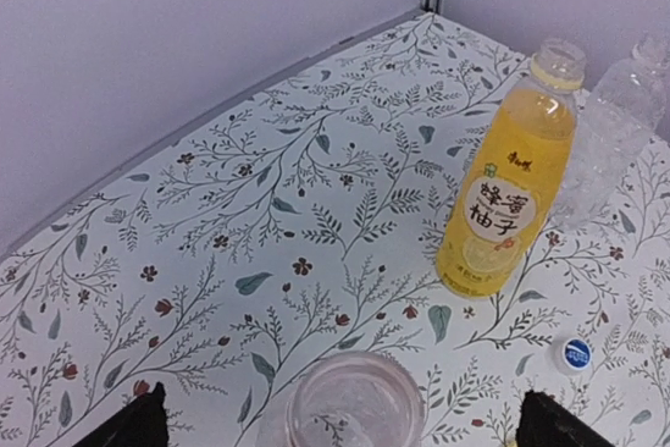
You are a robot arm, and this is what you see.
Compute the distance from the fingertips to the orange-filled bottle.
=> The distance from the fingertips to the orange-filled bottle is 186 mm.
